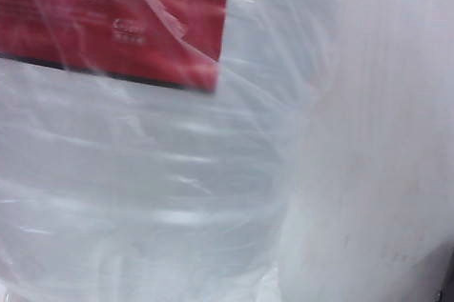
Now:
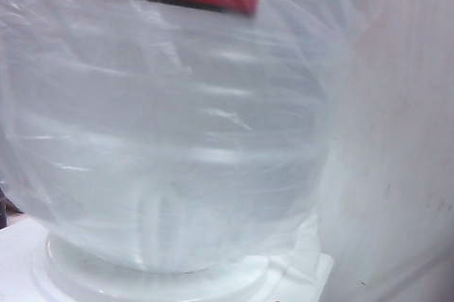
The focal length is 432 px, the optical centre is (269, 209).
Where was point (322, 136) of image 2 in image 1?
[281, 196]
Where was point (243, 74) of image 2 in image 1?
[204, 144]
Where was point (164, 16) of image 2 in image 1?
[128, 92]
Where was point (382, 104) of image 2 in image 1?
[339, 160]
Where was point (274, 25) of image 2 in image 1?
[232, 101]
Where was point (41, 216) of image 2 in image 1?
[2, 276]
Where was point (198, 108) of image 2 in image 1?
[161, 174]
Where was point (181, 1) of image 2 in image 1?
[146, 80]
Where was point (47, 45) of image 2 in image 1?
[15, 115]
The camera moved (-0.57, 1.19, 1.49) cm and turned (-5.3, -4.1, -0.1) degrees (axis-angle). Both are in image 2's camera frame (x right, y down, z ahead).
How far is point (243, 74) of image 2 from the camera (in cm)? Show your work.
Match in image 1: (204, 144)
Lens distortion: small
Without the rotation = (204, 144) rotated by (5.3, 4.1, 0.1) degrees = (235, 103)
Shift in y = 103 - 74 = 29 px
Pixels from centre = 103 - 209 = -106 px
Depth = (focal length × move down - pixels from centre × move ahead) / shift = (432 × 1.19 - (-106) × 1.49) / 29 = (514.08 - (-157.94)) / 29 = 672.02 / 29 = 23.2 cm
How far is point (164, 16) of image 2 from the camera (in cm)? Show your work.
Match in image 1: (128, 92)
Lens distortion: small
Without the rotation = (128, 92) rotated by (5.3, 4.1, 0.1) degrees = (158, 51)
Shift in y = 51 - 16 = 35 px
Pixels from centre = 51 - 209 = -158 px
Depth = (focal length × move down - pixels from centre × move ahead) / shift = (432 × 1.19 - (-158) × 1.49) / 35 = (514.08 - (-235.42)) / 35 = 749.5 / 35 = 21.4 cm
